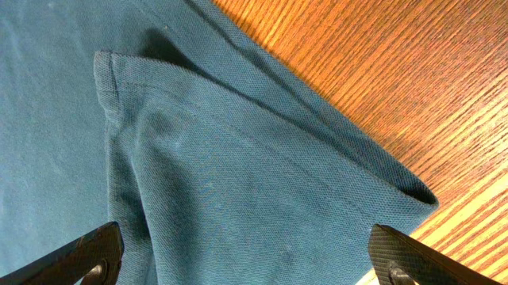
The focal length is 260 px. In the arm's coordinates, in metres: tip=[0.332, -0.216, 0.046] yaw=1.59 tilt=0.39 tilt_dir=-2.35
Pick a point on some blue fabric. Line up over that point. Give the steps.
Blue fabric: at (246, 186)
Spot straight below the gripper: (278, 188)
Gap right in the picture: about -0.020 m
Gap up in the picture: about -0.001 m
Picture right, in the arm's axes = (cos(yaw), sin(yaw)) = (cos(1.59), sin(1.59)) = (-0.019, 1.000)
Picture up, in the arm's axes = (-sin(yaw), cos(yaw)) = (-1.000, -0.019)
Move = gap right * picture right + gap up * picture up = -0.020 * (-0.019, 1.000) + (-0.001) * (-1.000, -0.019) = (0.001, -0.020) m
Target = tip + move = (0.332, -0.216) + (0.001, -0.020) = (0.333, -0.236) m
Length of the move = sqrt(0.001^2 + (-0.020)^2) = 0.02002 m
Lined up before moving (within 0.02 m)? 0.02002 >= 0.02, so no
